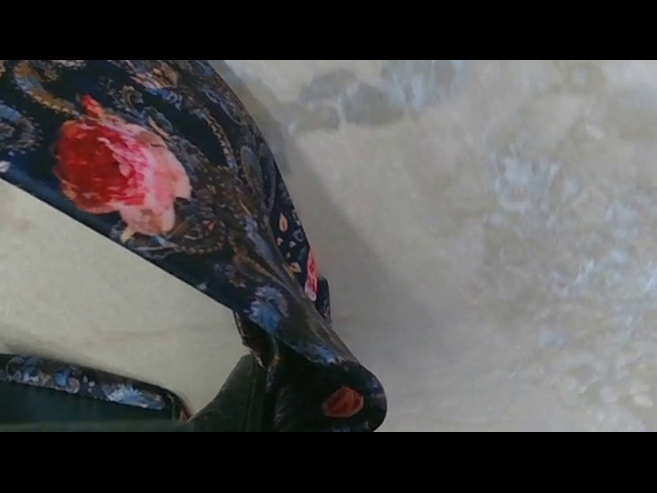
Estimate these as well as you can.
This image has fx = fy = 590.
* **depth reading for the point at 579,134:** 12.3cm.
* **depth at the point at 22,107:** 7.5cm.
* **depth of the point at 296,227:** 13.0cm.
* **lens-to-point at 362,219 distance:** 13.4cm.
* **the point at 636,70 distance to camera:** 11.6cm.
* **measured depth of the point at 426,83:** 11.9cm.
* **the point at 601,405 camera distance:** 15.7cm.
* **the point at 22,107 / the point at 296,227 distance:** 6.6cm.
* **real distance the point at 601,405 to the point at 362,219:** 8.2cm.
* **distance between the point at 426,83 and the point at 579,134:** 3.4cm.
